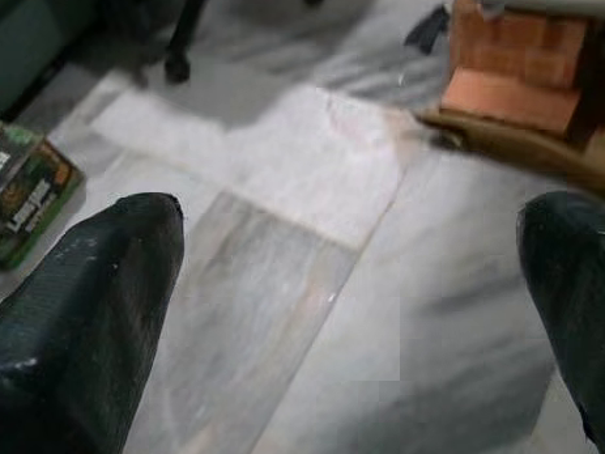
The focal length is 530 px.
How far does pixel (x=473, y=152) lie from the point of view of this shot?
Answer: 87.7 cm
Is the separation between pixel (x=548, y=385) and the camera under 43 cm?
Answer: no
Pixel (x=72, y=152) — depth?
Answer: 113.8 cm
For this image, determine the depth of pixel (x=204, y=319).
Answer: 86.6 cm
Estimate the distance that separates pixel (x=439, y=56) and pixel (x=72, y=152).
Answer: 78.9 cm
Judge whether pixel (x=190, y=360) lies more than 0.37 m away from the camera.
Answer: yes
